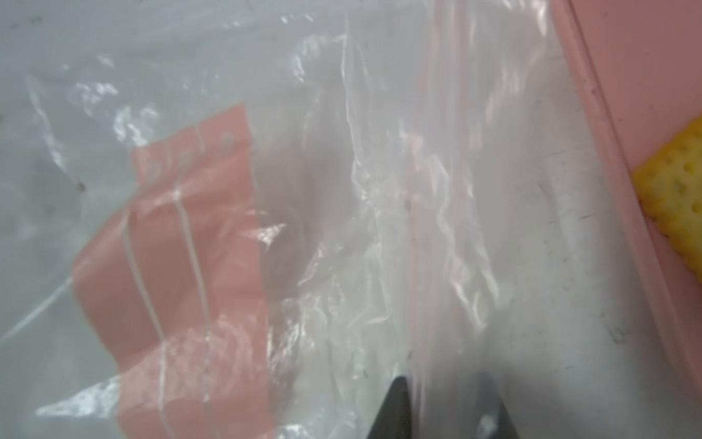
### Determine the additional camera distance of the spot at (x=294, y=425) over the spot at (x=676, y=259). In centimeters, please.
2.6 centimeters.

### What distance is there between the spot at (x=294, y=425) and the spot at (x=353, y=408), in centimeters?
1.8 centimeters.

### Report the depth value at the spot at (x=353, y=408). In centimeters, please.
10.1 centimeters.

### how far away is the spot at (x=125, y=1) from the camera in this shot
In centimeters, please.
12.5 centimeters.

